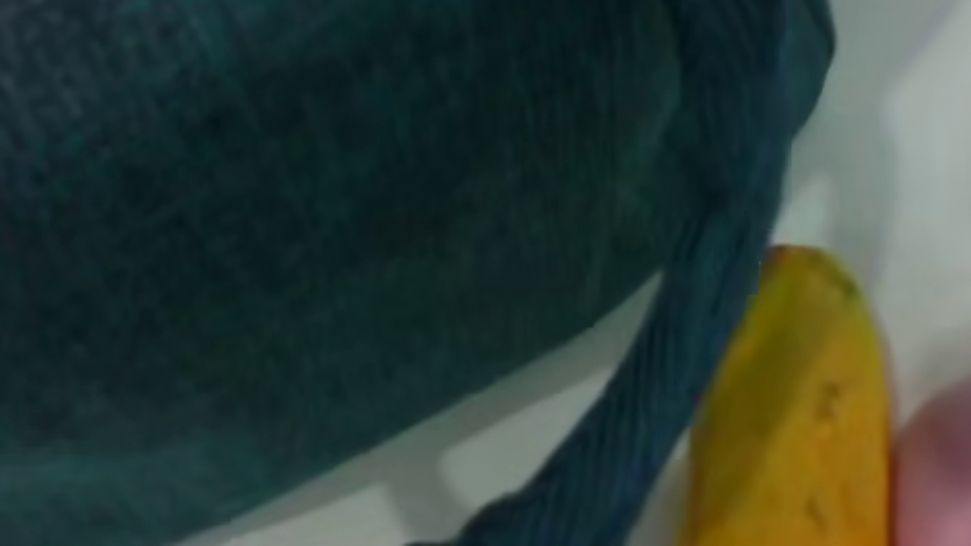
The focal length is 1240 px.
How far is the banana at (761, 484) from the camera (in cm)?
22.1
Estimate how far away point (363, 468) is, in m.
0.25
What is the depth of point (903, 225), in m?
0.27
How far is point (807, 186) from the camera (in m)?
0.27
